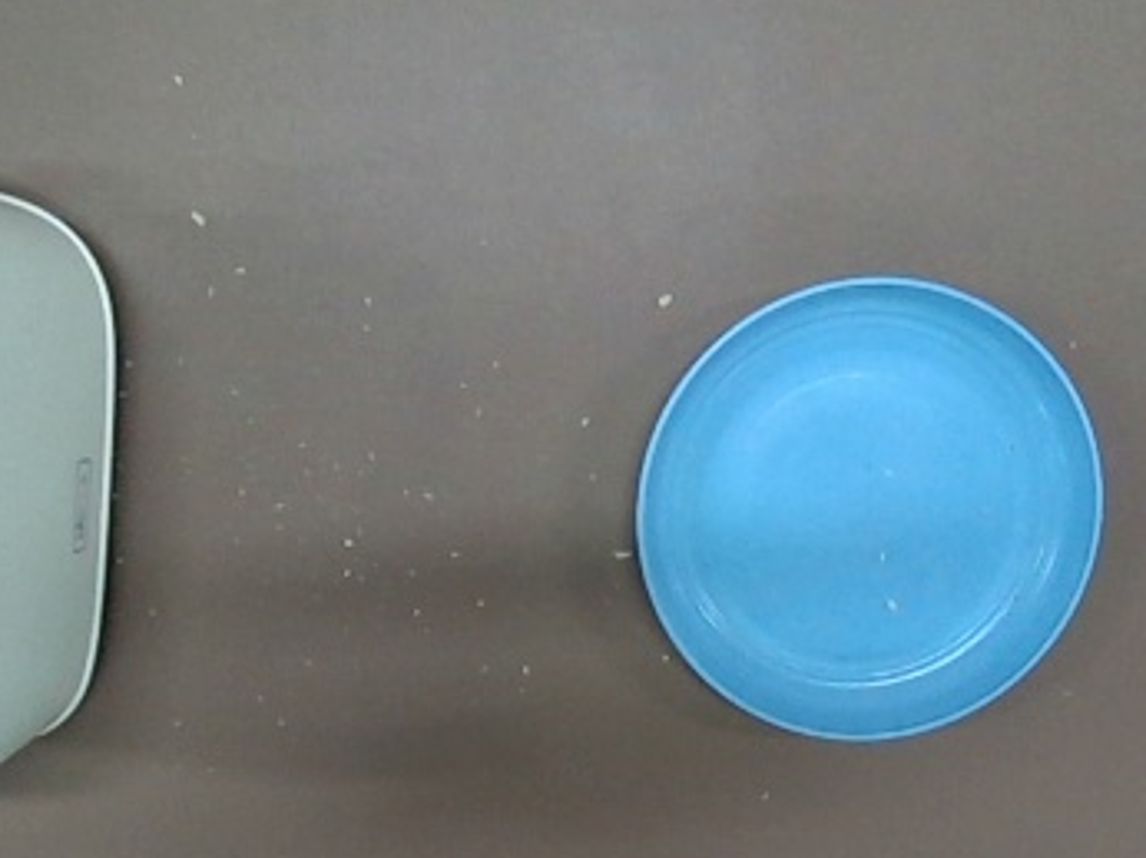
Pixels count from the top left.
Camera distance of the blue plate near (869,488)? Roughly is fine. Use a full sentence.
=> In this image, the depth of the blue plate near (869,488) is roughly 558 mm.
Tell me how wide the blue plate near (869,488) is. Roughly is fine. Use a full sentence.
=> Edge to edge, the blue plate near (869,488) spans 197 mm.
